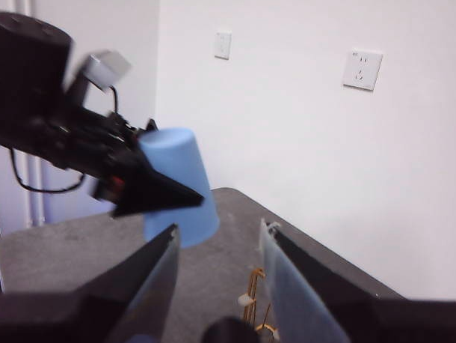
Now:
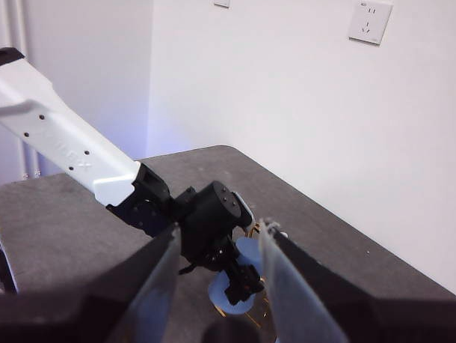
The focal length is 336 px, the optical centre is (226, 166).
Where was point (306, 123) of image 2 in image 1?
[307, 165]
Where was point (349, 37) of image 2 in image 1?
[343, 84]
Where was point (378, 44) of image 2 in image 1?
[371, 90]
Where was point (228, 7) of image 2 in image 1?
[227, 58]
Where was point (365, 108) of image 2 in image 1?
[363, 150]
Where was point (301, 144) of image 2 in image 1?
[303, 185]
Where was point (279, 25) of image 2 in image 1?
[277, 74]
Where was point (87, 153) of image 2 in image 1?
moved
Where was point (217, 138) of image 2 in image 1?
[220, 180]
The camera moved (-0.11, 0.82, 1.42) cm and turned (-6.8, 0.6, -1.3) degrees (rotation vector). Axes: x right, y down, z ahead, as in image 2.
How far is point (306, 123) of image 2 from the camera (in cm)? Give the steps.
In image 1: (307, 165)
Lens distortion: small
Corrected for the turn = (307, 165) rotated by (6.8, -0.6, 1.3) degrees = (304, 127)
Parallax in y = 127 − 123 = 4 px, too small to triangulate
Depth ≈ 95.3 cm
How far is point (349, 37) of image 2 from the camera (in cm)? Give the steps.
In image 1: (343, 84)
Lens distortion: small
Corrected for the turn = (343, 84) rotated by (6.8, -0.6, 1.3) degrees = (346, 43)
Parallax in y = 43 − 37 = 6 px, too small to triangulate
Depth ≈ 80.5 cm
